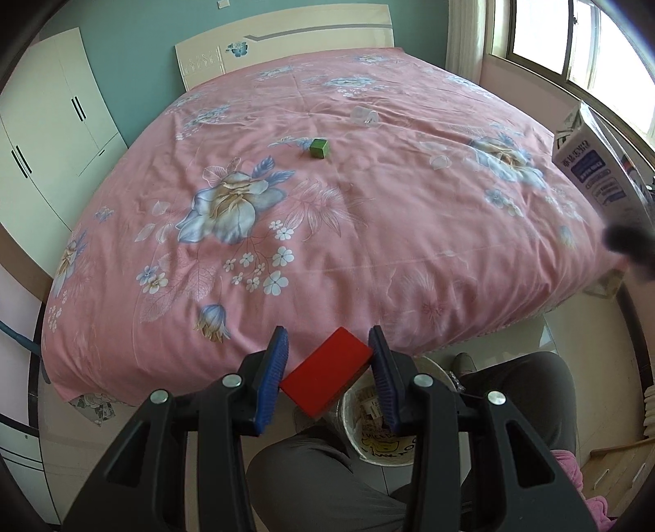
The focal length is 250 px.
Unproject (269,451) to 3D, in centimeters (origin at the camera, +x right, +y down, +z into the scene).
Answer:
(-9.6, 28.6, 31.3)

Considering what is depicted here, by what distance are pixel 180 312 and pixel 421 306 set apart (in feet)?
1.07

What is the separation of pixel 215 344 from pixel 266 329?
72 millimetres

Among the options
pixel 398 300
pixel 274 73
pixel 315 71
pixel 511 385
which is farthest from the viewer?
pixel 274 73

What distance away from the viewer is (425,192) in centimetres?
38.6

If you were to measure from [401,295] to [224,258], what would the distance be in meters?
0.26

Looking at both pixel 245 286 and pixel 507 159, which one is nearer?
pixel 245 286

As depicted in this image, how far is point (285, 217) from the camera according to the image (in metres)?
0.37

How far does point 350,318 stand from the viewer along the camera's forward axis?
30.2 centimetres

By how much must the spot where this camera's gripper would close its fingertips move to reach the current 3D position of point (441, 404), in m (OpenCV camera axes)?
(0.035, 0.007, -0.065)

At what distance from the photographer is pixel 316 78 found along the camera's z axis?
0.93 metres

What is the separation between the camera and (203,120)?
0.79 m

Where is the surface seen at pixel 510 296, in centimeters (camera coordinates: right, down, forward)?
(27.9, 3.8, 31.4)

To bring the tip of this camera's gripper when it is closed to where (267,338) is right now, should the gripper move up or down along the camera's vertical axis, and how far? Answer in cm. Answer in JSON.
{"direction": "down", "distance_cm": 4.8}

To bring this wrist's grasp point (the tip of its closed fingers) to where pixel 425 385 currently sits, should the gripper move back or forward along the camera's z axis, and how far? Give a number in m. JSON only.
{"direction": "back", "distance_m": 0.055}

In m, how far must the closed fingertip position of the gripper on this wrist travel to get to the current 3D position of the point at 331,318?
0.17

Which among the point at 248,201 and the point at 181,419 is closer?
the point at 181,419

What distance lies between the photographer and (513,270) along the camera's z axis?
30.7 cm

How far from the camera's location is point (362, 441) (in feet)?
1.66

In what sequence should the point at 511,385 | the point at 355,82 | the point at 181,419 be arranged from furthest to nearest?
1. the point at 355,82
2. the point at 511,385
3. the point at 181,419

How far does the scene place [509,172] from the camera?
1.355 feet

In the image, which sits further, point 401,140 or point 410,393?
point 401,140

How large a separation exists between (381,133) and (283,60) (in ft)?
5.33

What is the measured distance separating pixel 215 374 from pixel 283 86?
1.17m

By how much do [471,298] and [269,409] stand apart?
0.32 m

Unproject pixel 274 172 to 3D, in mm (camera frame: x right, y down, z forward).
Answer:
(-110, -196, 460)

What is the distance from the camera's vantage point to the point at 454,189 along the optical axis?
1.247 feet
